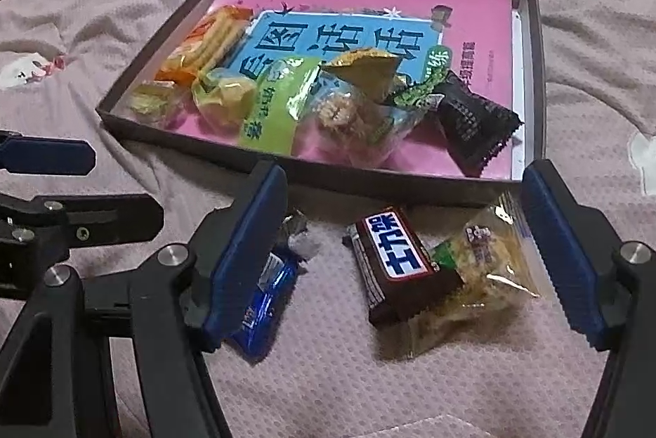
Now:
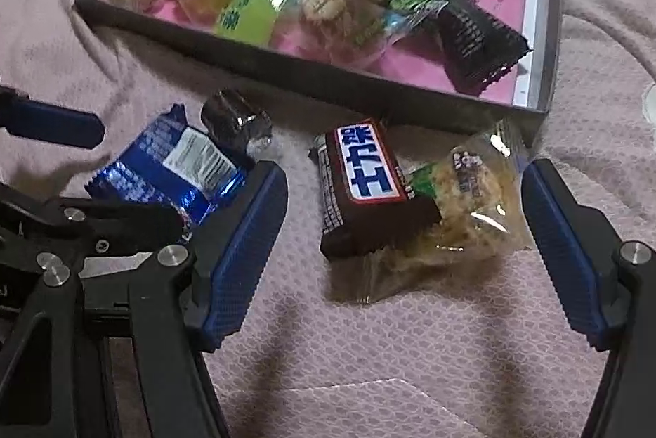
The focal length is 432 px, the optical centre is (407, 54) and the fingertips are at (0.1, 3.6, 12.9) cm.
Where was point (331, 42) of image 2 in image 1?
[348, 144]
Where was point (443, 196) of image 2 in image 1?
[462, 265]
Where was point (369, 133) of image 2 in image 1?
[394, 220]
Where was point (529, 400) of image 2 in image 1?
[557, 417]
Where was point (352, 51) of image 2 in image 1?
[368, 151]
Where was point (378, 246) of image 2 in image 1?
[415, 312]
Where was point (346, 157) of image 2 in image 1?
[378, 243]
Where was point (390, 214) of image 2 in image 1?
[421, 286]
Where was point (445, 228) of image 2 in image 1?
[467, 290]
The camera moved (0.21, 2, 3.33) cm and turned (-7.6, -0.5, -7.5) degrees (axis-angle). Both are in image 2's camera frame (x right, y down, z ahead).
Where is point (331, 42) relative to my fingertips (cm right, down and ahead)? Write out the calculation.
Match in image 1: (348, 144)
Lens distortion: small
Corrected for the turn = (348, 144) rotated by (7.6, 0.5, 7.5) degrees = (345, 78)
Shift in y = 78 - 42 = 36 px
Pixels from centre = 78 - 54 = 24 px
Depth = (focal length * move down - pixels from centre * move ahead) / shift = (432 * 2 - 24 * 3.33) / 36 = (864 - 79.92) / 36 = 784.08 / 36 = 21.8 cm
Right of the camera = (x - centre x) * depth / focal length = (331 - 407) * 21.8 / 432 = -3.8 cm
Down from the camera = (y - centre y) * depth / focal length = (42 - 54) * 21.8 / 432 = -0.6 cm
From the fingertips = (right, down, depth) - fingertips = (-3.8, -0.6, 21.8) - (0.1, 3.6, 12.9) = (-3.9, -4.2, 8.9) cm
Between the fingers? no
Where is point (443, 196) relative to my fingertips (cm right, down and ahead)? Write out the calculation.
Match in image 1: (462, 265)
Lens distortion: too large to triangulate
Estimated depth ~ 14.8 cm
Right of the camera ~ 1.3 cm
Down from the camera ~ 5.1 cm
From the fingertips = (right, down, depth) - fingertips = (1.3, 5.1, 14.8) - (0.1, 3.6, 12.9) = (1.2, 1.5, 1.9) cm
Between the fingers? no
